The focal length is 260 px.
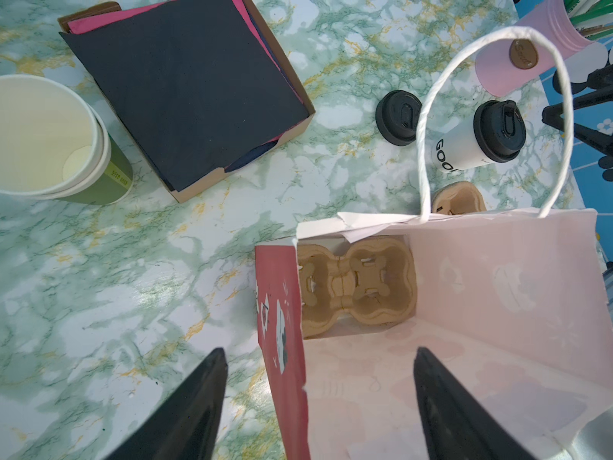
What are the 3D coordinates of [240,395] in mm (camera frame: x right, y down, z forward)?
(-84, 197, 344)

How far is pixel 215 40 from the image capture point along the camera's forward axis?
324mm

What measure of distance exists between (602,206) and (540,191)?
0.186 meters

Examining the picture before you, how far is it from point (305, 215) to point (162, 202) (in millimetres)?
192

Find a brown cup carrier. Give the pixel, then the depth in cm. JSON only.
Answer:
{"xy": [357, 282], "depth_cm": 35.8}

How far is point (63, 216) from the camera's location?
305 millimetres

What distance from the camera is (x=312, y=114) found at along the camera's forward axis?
0.347 meters

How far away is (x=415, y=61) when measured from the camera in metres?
0.478

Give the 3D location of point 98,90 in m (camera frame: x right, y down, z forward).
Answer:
(-0.260, -0.164, 0.323)

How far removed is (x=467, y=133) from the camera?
38.0cm

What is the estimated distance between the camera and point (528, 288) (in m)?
0.216

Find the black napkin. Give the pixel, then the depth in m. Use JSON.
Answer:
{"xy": [181, 94], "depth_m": 0.306}

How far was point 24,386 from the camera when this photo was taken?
28.7 cm

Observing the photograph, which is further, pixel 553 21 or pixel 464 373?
pixel 553 21

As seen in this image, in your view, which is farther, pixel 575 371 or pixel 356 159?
pixel 356 159

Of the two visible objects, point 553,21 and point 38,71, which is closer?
point 38,71

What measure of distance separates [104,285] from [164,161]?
153 mm

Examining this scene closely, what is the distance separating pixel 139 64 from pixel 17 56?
0.475 feet

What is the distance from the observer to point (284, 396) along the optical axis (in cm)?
15.9
